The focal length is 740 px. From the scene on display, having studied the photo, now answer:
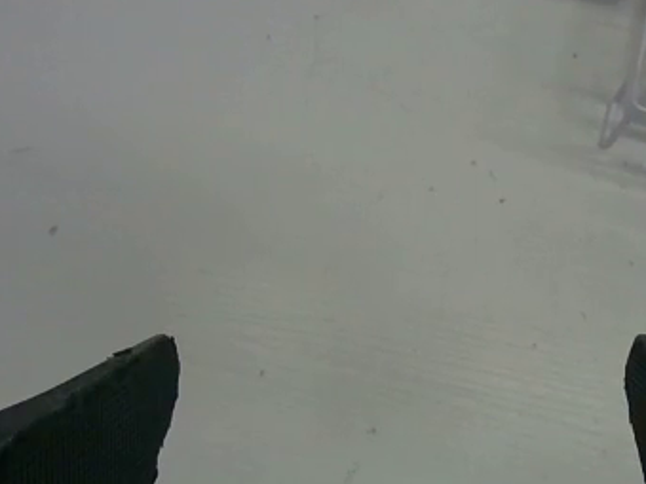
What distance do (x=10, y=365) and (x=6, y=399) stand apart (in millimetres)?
16

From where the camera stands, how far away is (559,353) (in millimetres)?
367

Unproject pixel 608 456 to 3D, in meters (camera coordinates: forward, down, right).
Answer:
(0.351, 0.108, 0.143)

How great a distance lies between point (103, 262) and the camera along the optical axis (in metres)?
0.395

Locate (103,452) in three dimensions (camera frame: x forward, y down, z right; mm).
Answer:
(126, 35, -35)

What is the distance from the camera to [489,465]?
0.353 m

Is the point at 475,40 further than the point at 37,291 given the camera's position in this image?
Yes

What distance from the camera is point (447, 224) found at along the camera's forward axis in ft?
1.284

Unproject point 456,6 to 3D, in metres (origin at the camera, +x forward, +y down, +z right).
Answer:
(0.430, -0.138, 0.079)

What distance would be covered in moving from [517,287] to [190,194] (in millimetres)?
178

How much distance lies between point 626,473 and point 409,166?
0.195 m

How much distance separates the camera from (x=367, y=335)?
14.81 inches

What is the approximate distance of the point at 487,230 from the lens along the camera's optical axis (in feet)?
1.277

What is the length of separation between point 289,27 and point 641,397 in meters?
0.345

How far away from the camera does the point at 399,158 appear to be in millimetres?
404

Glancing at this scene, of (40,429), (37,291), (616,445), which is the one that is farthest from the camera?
(37,291)

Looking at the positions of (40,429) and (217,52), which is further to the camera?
(217,52)

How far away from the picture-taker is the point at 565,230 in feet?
1.270

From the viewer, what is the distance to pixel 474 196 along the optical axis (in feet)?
1.297

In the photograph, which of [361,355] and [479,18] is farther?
[479,18]

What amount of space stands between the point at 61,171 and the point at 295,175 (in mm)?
121

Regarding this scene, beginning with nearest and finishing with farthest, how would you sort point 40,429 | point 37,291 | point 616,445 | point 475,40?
point 40,429 → point 616,445 → point 37,291 → point 475,40
